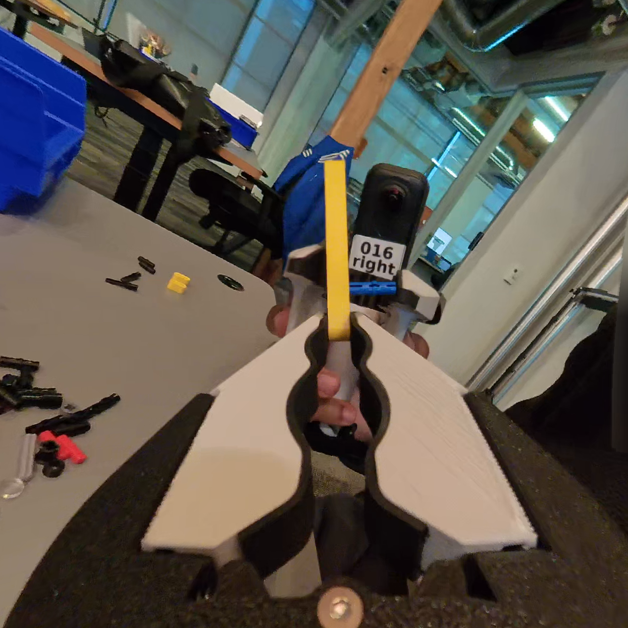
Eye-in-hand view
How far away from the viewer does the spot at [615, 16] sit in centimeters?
265.5 cm
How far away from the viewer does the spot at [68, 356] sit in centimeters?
24.2 cm
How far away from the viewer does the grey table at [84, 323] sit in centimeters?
27.8 cm
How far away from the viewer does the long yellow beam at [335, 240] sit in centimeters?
15.0 cm
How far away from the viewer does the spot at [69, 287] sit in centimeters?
30.5 cm
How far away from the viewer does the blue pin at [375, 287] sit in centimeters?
16.9 cm
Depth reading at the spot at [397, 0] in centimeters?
390.8 cm
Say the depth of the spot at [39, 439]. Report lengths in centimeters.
18.3 cm
